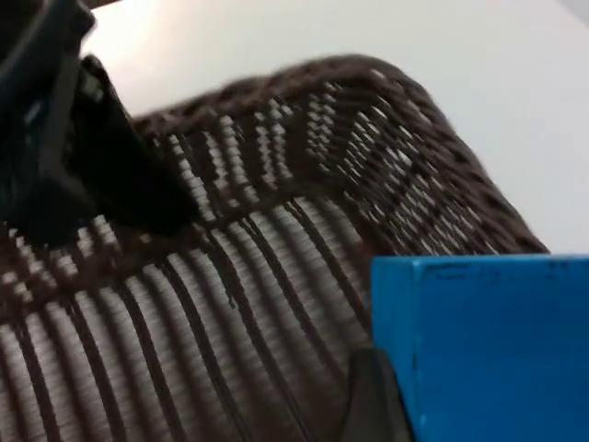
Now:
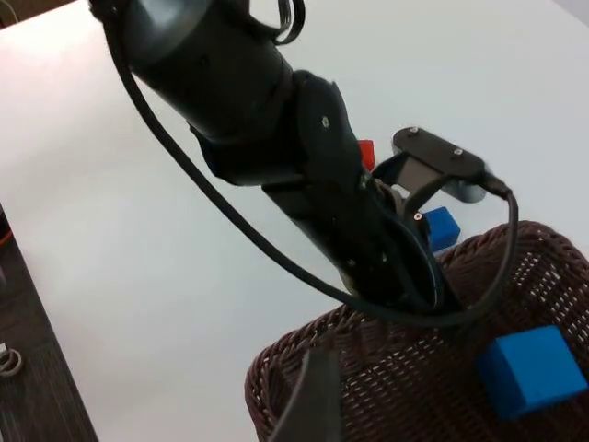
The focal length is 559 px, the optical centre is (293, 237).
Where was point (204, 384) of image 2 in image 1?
out of view
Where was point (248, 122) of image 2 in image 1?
moved
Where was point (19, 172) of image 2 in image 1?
out of view
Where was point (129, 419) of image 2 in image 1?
out of view
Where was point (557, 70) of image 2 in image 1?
out of view
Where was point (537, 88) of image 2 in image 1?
out of view
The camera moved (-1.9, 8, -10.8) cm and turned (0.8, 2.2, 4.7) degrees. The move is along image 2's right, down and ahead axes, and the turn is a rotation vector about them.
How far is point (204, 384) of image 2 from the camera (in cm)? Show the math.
In image 1: out of view, so can't triangulate
Estimated depth ≈ 48.1 cm
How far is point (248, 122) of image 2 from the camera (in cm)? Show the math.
In image 1: it moved, so can't triangulate
Estimated depth ≈ 27.5 cm
